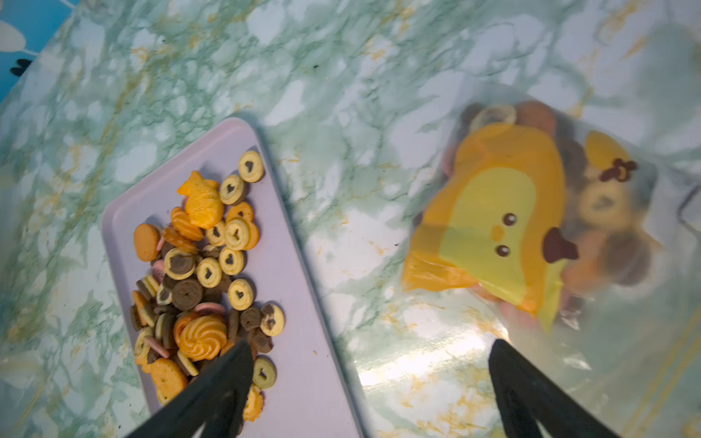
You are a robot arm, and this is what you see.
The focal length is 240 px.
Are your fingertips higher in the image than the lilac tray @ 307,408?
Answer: yes
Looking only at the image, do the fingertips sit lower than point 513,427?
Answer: no
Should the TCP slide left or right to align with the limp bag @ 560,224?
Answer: right
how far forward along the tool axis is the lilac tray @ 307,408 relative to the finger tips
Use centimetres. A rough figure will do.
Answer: 7
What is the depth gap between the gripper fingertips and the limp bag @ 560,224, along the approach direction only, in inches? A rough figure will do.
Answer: 2
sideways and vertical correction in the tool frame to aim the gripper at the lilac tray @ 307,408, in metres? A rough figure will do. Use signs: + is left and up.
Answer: +0.06, -0.18
